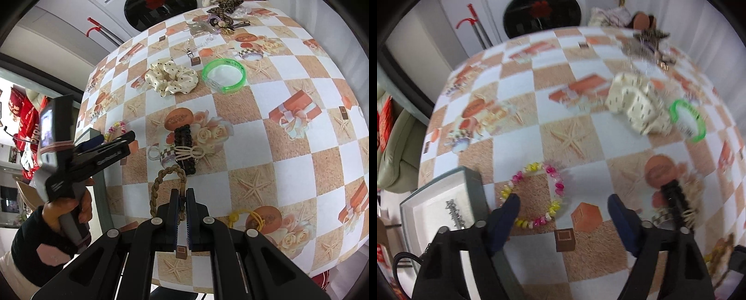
| line length the silver hair clip @ (455, 212) to point (664, 68) | 46.4 cm |
| estimated depth of point (596, 177) | 14.8 cm |
| the silver hair clip @ (455, 212) camera distance | 13.9 cm |
| point (569, 114) depth (from camera) | 17.8 cm |
| direct distance point (526, 121)–point (596, 177) | 11.2 cm |
